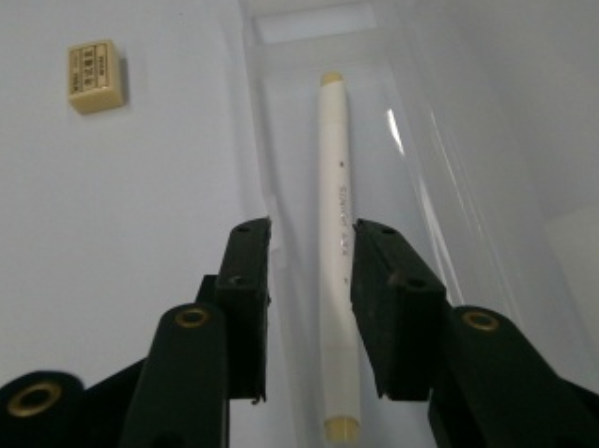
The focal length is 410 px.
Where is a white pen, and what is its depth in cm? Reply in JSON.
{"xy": [336, 234], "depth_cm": 16.1}
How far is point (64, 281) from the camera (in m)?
0.17
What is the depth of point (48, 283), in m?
0.17
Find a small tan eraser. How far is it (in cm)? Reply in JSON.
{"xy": [95, 76], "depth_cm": 19.2}
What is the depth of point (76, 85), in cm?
19.0
